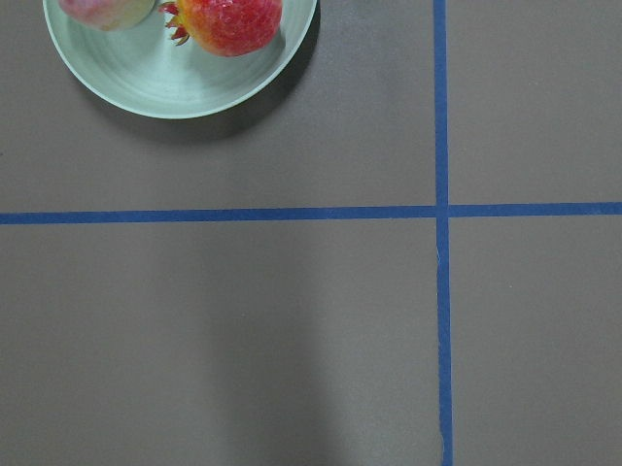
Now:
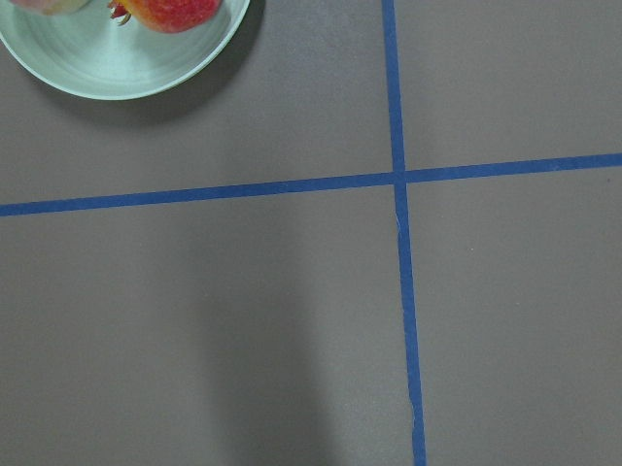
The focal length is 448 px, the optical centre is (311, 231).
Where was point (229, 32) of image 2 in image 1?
[286, 59]
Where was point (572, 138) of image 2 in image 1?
[615, 183]
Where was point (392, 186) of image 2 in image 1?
[434, 219]
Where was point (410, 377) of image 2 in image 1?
[442, 410]
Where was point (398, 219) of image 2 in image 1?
[439, 253]
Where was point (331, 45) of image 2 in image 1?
[382, 76]
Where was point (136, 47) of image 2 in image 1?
[189, 66]
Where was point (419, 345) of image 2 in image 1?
[452, 379]
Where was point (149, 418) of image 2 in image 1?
[176, 436]
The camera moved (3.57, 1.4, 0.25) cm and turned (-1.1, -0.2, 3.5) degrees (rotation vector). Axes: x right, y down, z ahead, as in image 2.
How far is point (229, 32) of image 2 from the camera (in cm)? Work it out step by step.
Same point in image 1: (286, 59)
Lens distortion: small
Corrected for the turn = (286, 59) rotated by (1.1, 0.2, -3.5) degrees = (277, 51)
Parallax in x = 277 - 229 = 48 px
Pixels from centre = 277 - 311 = -34 px
Depth = (focal length * move right - pixels from centre * move ahead) / parallax = (448 * 3.57 - (-34) * 0.25) / 48 = (1599.36 - (-8.5)) / 48 = 1607.86 / 48 = 33.5 cm
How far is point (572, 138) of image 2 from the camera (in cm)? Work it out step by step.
Same point in image 1: (615, 183)
Lens distortion: small
Corrected for the turn = (615, 183) rotated by (1.1, 0.2, -3.5) degrees = (614, 156)
Parallax in x = 614 - 572 = 42 px
Pixels from centre = 614 - 311 = 303 px
Depth = (focal length * move right - pixels from centre * move ahead) / parallax = (448 * 3.57 - 303 * 0.25) / 42 = (1599.36 - 75.75) / 42 = 1523.61 / 42 = 36.3 cm
